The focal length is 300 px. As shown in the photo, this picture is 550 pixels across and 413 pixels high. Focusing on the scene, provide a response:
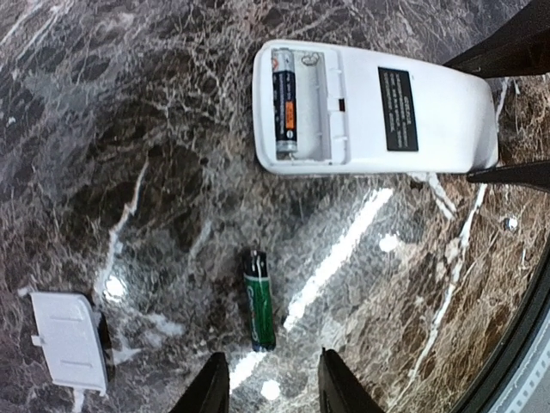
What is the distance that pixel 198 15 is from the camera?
115 mm

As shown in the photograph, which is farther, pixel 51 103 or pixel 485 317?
pixel 485 317

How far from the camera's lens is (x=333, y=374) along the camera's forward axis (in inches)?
2.91

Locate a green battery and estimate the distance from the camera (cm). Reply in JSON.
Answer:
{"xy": [259, 298], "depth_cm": 11.3}

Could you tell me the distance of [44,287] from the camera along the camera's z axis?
0.344 ft

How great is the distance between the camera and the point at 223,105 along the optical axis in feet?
0.387

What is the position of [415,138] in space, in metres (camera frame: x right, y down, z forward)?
(0.064, -0.030, 0.114)

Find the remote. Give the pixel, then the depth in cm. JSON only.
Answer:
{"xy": [369, 107], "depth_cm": 11.0}

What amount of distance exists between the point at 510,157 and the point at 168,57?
8.32 inches

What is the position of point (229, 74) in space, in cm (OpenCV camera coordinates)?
(-1.6, -5.7, 11.8)

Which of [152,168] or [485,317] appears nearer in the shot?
[152,168]

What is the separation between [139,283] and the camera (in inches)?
4.45

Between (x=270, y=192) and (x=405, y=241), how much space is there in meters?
0.071

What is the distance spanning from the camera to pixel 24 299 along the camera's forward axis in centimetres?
10.2

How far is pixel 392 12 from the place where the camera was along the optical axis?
132 millimetres

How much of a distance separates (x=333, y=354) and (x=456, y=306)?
10.6 cm

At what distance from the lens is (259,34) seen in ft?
0.393

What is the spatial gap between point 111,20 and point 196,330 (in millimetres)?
149

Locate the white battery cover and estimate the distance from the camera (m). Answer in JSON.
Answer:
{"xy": [70, 340], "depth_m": 0.105}

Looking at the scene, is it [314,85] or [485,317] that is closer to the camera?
[314,85]
